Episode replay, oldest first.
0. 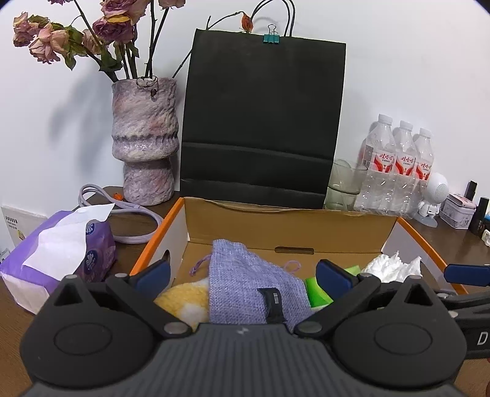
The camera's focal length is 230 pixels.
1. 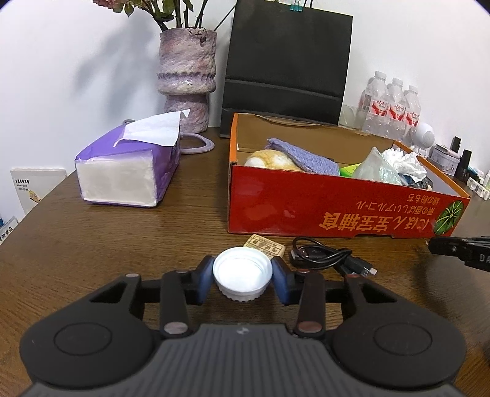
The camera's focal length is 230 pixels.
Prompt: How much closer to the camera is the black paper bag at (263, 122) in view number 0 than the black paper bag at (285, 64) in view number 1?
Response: 5.4 cm

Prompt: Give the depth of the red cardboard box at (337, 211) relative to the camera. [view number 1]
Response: Roughly 20.2 cm

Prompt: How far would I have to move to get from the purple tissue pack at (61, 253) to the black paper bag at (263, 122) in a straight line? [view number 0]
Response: Roughly 33.1 cm

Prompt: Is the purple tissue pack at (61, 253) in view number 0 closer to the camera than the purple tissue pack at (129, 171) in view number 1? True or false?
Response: True

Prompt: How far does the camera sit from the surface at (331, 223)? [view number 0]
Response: Roughly 30.6 cm

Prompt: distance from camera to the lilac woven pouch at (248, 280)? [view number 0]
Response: Roughly 19.5 cm

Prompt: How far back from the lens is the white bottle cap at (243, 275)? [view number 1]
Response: Roughly 13.8 cm

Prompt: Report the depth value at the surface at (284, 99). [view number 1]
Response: Roughly 44.2 cm

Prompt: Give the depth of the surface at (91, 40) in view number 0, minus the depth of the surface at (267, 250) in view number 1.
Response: 6.6 cm

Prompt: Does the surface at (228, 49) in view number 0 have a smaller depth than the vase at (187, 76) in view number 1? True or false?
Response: True

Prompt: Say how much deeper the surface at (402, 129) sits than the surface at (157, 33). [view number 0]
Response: Roughly 13.7 cm

